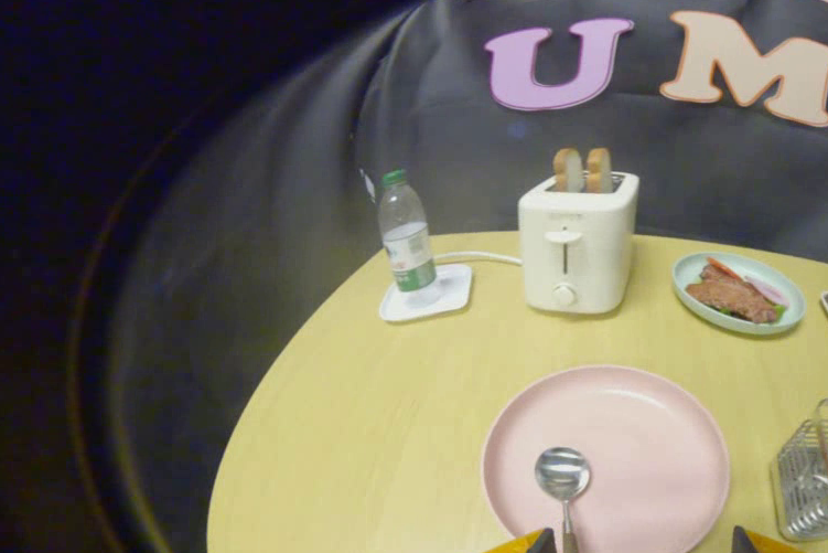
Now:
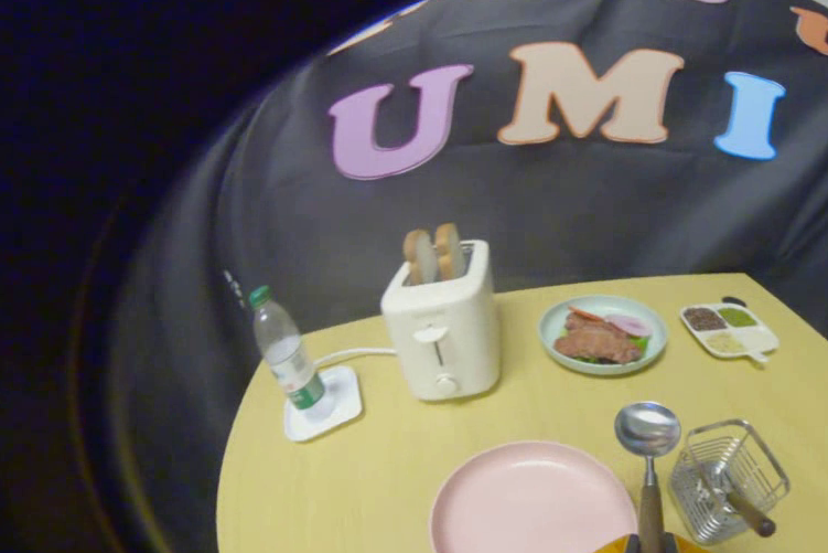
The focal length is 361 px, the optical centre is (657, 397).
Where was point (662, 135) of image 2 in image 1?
[825, 120]
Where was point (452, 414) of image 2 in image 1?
[560, 328]
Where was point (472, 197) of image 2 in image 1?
[627, 142]
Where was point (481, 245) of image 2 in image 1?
[631, 177]
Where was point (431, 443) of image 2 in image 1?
[526, 351]
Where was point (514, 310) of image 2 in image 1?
[650, 249]
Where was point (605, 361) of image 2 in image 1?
[737, 315]
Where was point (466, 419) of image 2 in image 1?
[573, 336]
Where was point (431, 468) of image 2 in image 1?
[516, 374]
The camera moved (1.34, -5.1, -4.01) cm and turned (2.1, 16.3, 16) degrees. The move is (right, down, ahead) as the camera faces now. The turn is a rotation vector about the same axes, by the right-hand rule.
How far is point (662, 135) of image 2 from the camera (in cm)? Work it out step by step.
Same point in image 1: (825, 120)
Lens distortion: too large to triangulate
Estimated depth ≈ 56.2 cm
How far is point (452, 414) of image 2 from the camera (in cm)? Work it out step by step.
Same point in image 1: (560, 328)
Lens distortion: too large to triangulate
Estimated depth ≈ 39.9 cm
